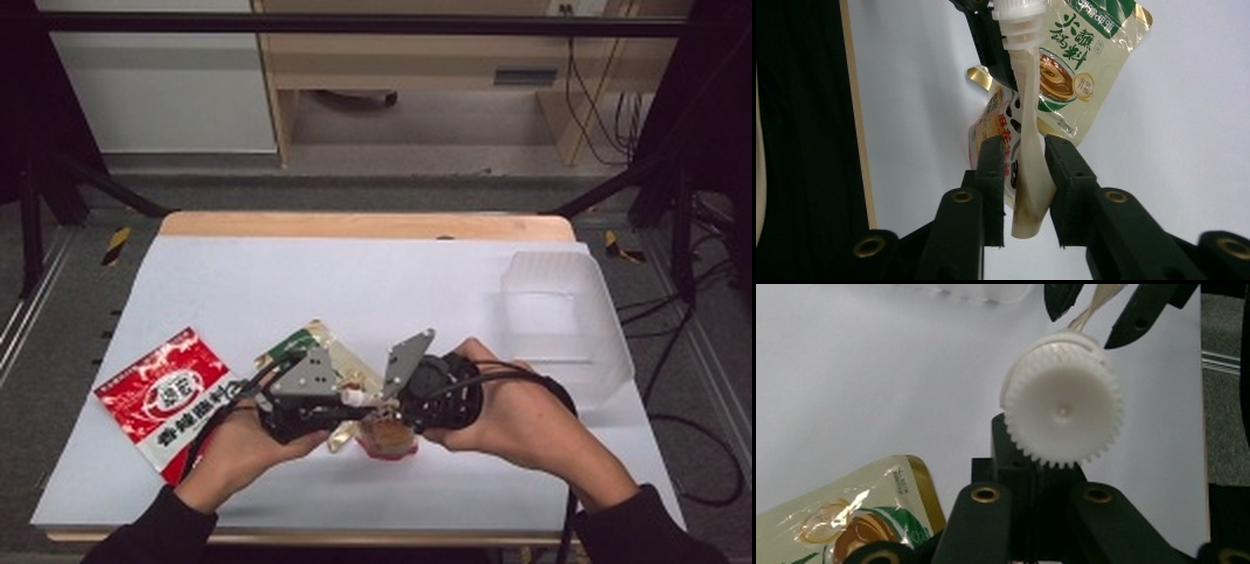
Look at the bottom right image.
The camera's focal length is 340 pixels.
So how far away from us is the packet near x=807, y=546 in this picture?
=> 0.178 m
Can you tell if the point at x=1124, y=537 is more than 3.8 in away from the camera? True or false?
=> false
